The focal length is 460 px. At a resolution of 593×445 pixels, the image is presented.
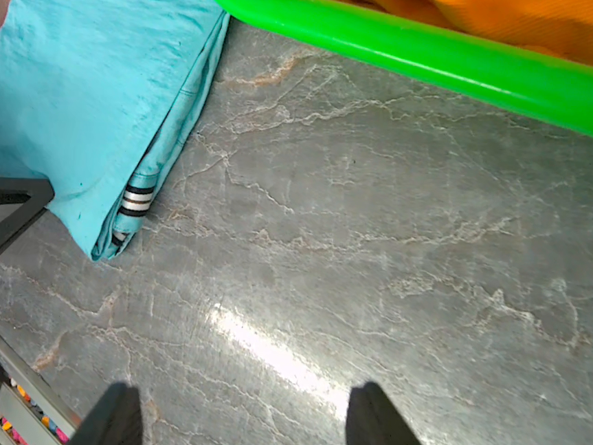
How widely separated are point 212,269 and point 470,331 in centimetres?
14.6

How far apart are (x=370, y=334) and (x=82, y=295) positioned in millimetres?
210

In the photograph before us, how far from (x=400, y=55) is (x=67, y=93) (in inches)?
10.37

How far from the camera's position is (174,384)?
0.30 m

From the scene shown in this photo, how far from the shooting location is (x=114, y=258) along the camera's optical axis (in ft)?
1.06

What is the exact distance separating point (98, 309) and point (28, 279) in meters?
0.08

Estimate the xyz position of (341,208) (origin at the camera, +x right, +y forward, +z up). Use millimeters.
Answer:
(23, 265, 9)

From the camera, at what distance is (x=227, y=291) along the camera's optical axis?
0.953 feet

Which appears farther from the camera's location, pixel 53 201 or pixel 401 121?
pixel 53 201

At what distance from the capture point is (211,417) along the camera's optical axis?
29.3 centimetres

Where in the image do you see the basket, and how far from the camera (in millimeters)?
(505, 83), 154 millimeters

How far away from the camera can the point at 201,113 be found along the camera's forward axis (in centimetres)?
29.9

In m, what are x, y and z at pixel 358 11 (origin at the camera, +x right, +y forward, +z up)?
(0.022, 0.168, 0.074)

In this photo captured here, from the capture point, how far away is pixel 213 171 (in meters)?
0.29

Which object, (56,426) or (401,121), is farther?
(56,426)

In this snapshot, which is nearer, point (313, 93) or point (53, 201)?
point (313, 93)

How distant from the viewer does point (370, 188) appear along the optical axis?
0.850 ft

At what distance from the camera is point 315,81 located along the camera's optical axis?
0.27 metres
